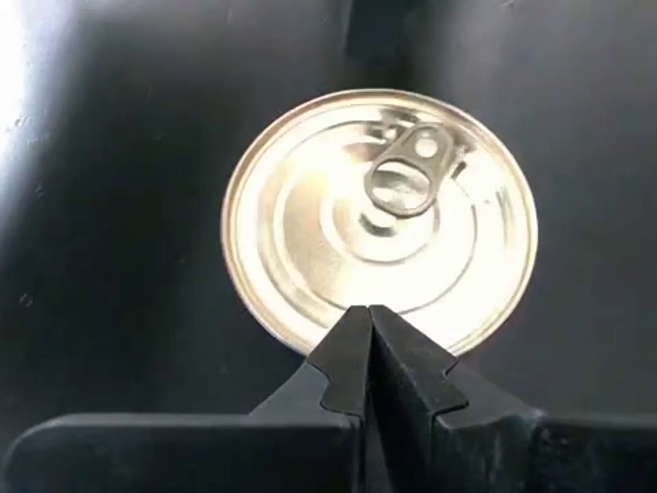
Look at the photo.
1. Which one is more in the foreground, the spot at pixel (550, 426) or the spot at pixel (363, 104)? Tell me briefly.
The spot at pixel (550, 426) sits closer.
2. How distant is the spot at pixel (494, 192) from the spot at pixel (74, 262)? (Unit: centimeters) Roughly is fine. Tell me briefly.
Estimated: 15 centimetres.
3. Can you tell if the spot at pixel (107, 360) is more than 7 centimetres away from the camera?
yes
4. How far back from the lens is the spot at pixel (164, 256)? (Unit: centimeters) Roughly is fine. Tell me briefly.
It's 17 centimetres away.
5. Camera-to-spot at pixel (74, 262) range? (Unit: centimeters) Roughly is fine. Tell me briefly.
Estimated at 17 centimetres.
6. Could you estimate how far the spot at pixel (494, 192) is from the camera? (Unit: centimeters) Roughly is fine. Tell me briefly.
13 centimetres from the camera.
